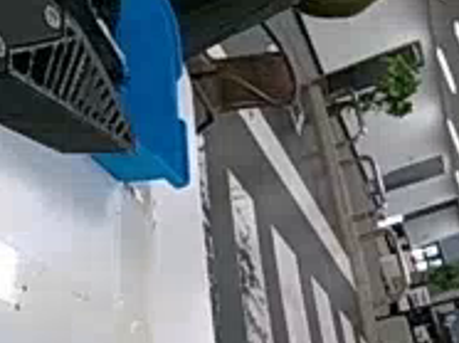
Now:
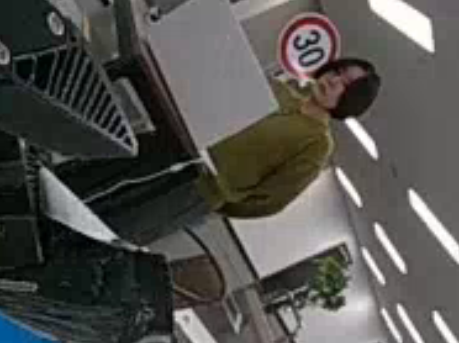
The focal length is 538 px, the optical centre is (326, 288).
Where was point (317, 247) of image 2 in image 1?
[389, 44]
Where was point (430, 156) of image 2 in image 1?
out of view
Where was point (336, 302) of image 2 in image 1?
[403, 108]
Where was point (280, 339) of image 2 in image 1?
[340, 143]
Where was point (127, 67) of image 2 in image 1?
out of view
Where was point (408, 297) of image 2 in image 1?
out of view
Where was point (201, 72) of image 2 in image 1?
out of view
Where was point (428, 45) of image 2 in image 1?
out of view
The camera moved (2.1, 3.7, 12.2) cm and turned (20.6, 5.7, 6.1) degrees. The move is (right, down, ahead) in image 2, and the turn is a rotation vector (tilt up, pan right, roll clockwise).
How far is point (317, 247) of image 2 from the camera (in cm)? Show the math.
Match in image 1: (389, 44)
Lens distortion: small
Without the rotation = (389, 44) rotated by (-20.6, -5.7, -6.1) degrees = (318, 251)
Disparity in y = 251 - 247 = 4 px, too small to triangulate
Depth by eye ≈ 837.6 cm
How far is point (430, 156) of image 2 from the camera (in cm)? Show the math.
Match in image 1: out of view, so can't triangulate
Depth by eye ≈ 538.1 cm
